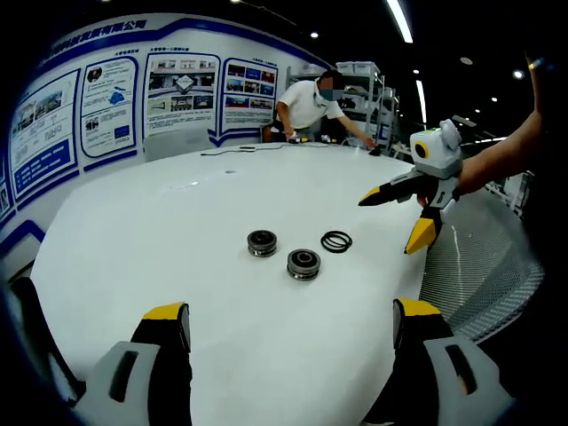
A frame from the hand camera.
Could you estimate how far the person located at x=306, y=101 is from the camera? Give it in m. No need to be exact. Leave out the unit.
1.37
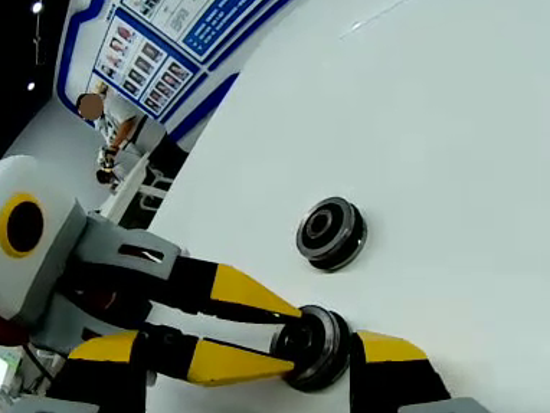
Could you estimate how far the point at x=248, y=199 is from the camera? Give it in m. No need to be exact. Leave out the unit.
0.32
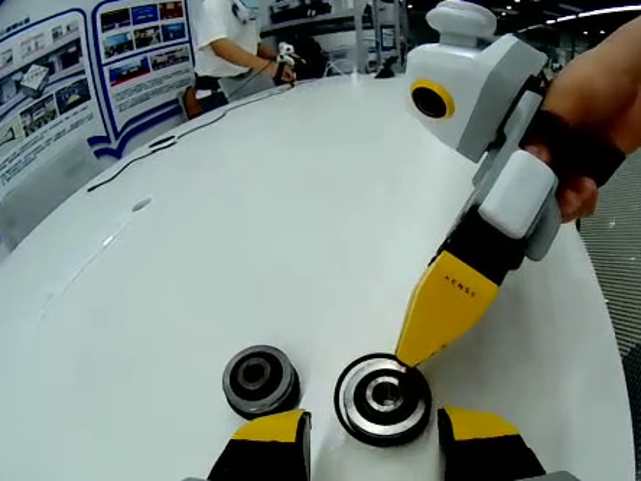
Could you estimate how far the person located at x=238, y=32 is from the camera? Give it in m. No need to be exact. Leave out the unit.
1.31
